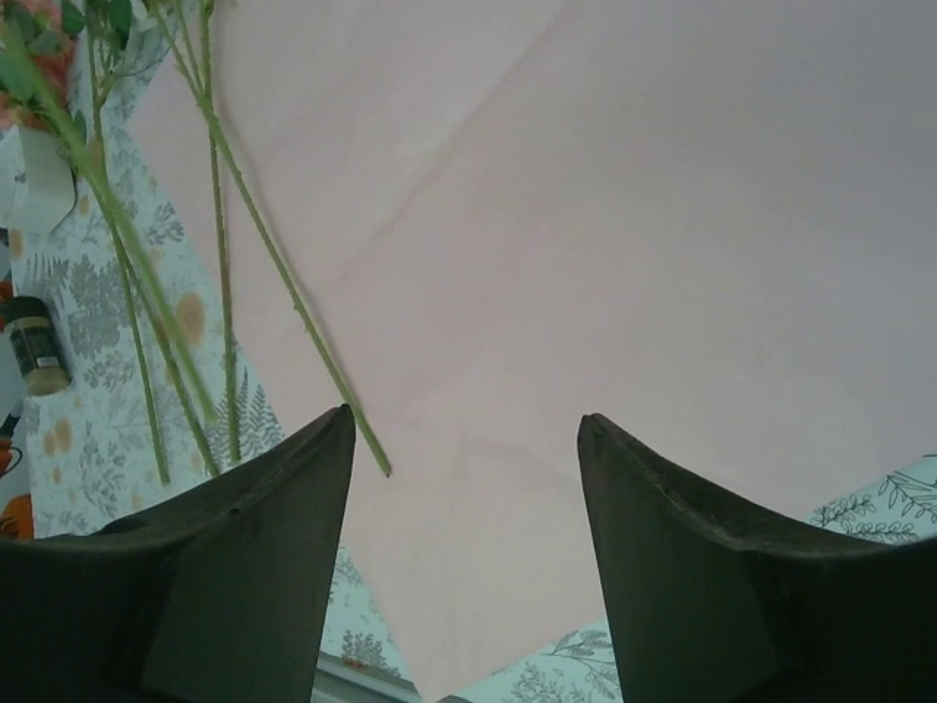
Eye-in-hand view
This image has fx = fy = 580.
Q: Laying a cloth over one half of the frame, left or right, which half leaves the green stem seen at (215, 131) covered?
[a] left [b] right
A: a
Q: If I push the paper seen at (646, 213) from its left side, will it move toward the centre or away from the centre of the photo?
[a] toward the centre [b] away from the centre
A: b
